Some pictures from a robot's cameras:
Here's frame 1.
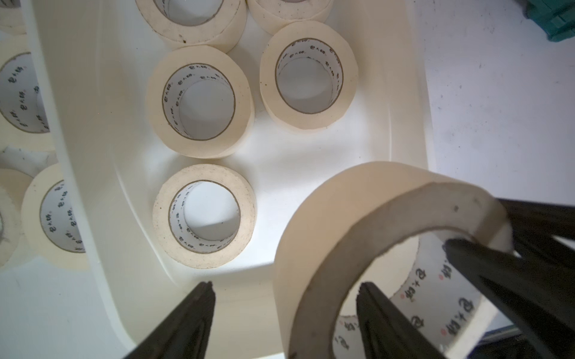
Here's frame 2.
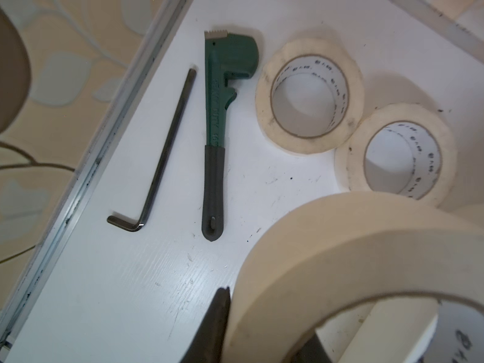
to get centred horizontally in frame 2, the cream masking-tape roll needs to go left.
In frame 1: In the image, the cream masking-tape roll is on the left.
